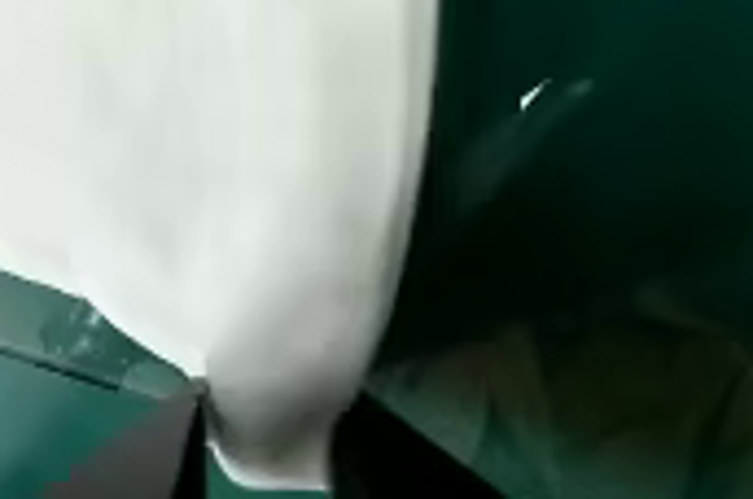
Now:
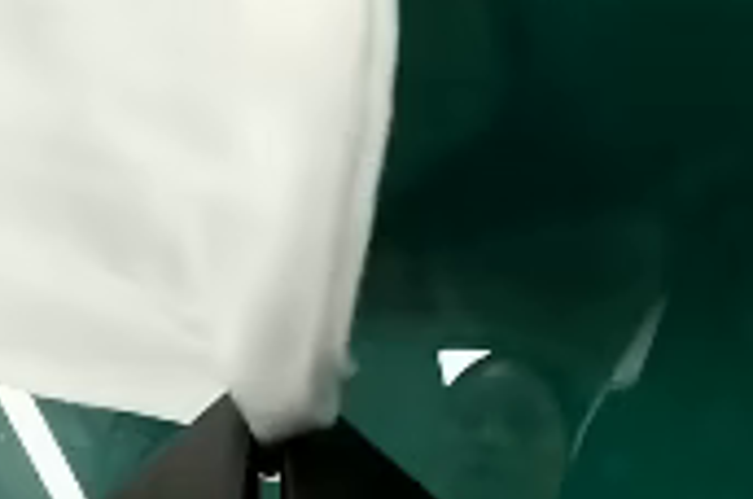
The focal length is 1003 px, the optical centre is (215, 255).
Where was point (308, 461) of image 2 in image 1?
on the gripper
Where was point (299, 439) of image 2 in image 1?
on the gripper
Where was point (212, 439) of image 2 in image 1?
on the gripper
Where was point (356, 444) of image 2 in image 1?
on the gripper
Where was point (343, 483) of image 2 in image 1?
on the gripper
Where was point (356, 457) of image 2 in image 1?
on the gripper
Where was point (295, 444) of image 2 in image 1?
on the gripper
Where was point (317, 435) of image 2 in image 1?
on the gripper
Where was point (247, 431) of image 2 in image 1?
on the gripper
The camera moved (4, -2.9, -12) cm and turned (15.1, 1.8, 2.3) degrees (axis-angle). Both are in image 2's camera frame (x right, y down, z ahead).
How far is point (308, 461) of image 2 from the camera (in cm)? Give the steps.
In image 1: it moves with the camera, so can't triangulate
Depth by eye ≈ 13.1 cm
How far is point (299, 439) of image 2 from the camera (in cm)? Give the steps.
In image 1: it moves with the camera, so can't triangulate
Depth by eye ≈ 13.7 cm
